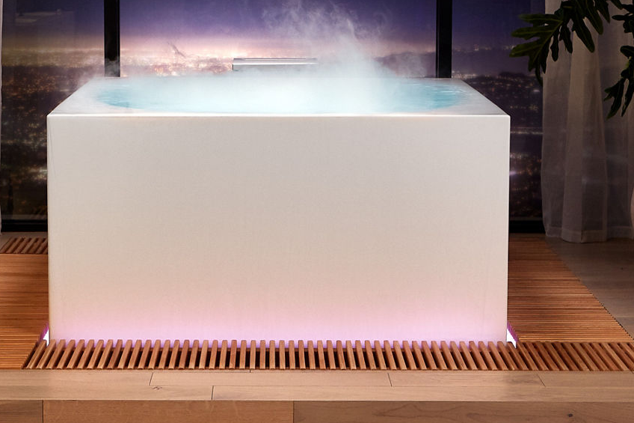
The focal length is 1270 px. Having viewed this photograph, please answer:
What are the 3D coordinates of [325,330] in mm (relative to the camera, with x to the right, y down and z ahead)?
(20, 276, 2973)

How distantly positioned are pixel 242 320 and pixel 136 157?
45 centimetres

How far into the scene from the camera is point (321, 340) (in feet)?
9.75

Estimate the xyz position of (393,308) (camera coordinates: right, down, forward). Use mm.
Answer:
(178, 223, 2964)

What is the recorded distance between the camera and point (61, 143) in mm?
2841

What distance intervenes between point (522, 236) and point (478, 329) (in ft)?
4.15

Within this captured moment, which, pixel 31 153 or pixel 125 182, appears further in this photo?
pixel 31 153

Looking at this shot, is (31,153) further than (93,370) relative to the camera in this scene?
Yes

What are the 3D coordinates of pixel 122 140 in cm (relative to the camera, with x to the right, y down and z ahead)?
(-44, -16, 285)

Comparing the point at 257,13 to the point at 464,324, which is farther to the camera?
the point at 257,13

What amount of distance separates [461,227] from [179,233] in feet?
2.12

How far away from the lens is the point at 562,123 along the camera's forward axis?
161 inches

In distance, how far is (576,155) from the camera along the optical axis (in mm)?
4038

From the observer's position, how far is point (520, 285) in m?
3.55

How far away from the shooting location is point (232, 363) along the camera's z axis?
283 cm

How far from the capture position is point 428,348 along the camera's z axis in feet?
9.71

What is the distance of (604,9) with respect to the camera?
336 centimetres

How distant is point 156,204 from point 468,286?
29.3 inches

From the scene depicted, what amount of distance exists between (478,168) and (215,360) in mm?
734

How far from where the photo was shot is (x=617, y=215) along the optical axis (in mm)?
4176

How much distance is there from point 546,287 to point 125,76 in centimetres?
147
